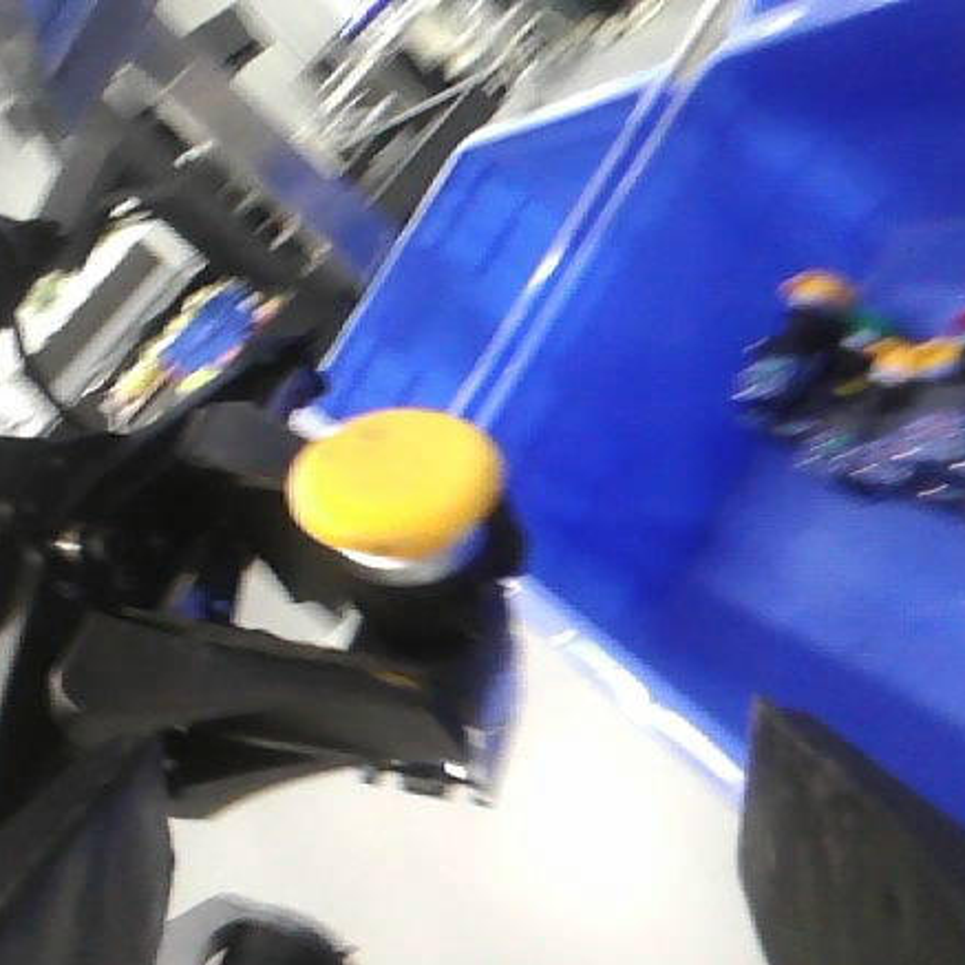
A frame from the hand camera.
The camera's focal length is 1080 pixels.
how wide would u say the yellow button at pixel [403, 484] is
1.5 inches
